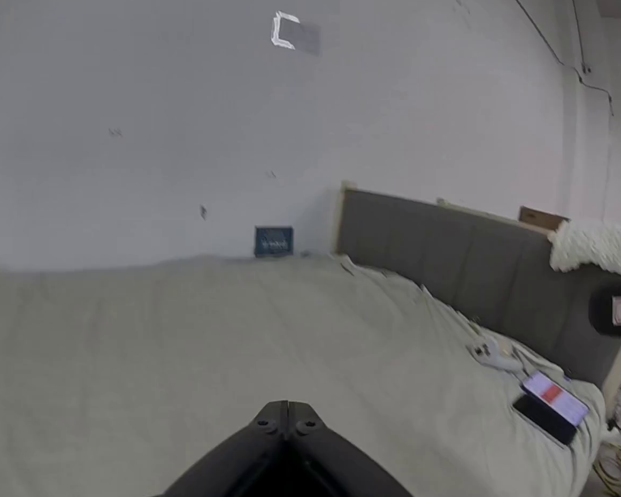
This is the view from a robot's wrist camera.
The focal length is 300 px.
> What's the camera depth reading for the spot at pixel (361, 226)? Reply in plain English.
Maybe 1.200 m.
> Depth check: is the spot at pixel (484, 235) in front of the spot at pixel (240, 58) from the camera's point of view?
Yes
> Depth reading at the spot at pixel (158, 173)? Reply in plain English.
Roughly 0.976 m from the viewpoint.
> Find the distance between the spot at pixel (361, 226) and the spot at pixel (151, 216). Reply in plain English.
Approximately 0.802 m.
